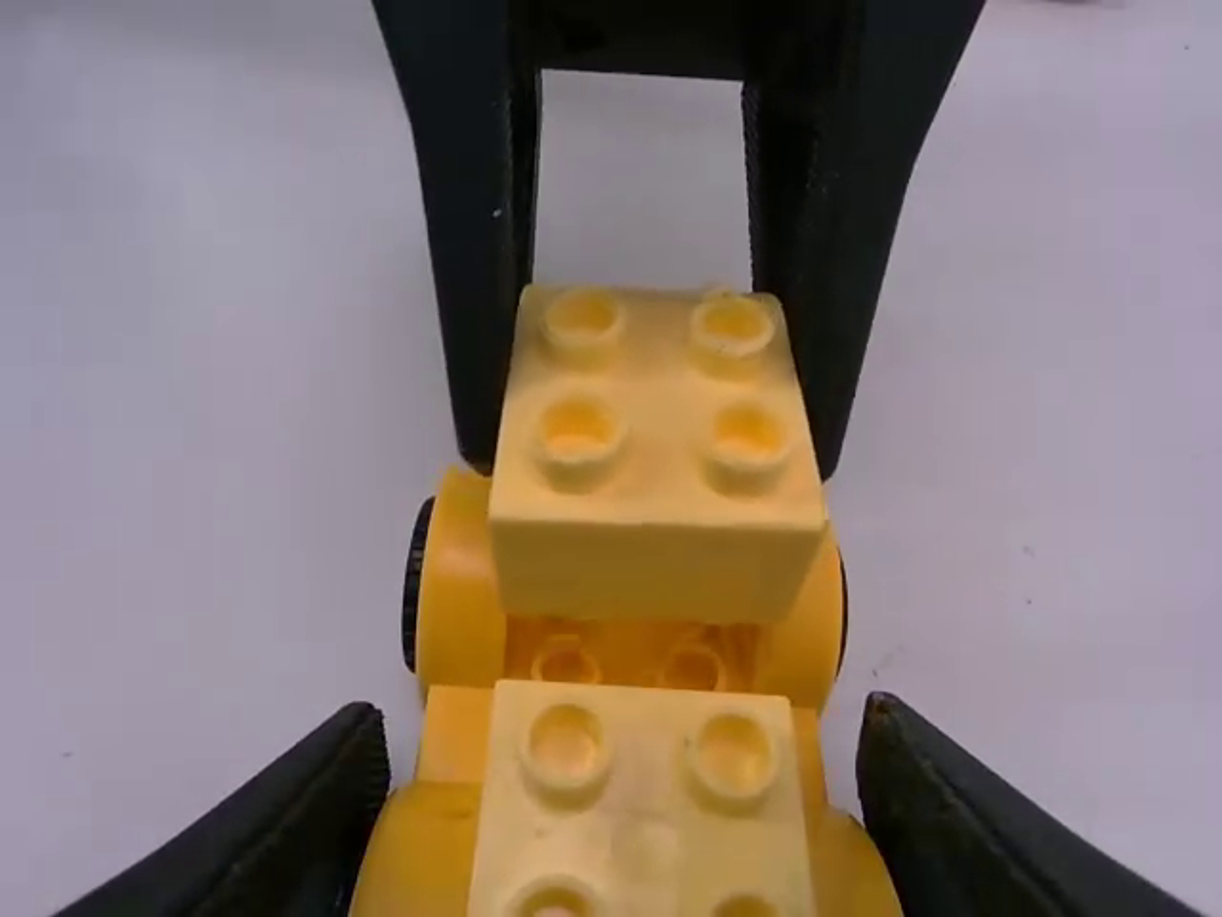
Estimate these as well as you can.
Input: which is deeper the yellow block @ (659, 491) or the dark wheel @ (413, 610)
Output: The dark wheel.
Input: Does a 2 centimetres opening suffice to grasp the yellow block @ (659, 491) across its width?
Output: No.
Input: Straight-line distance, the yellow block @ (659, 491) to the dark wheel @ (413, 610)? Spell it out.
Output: Five centimetres.
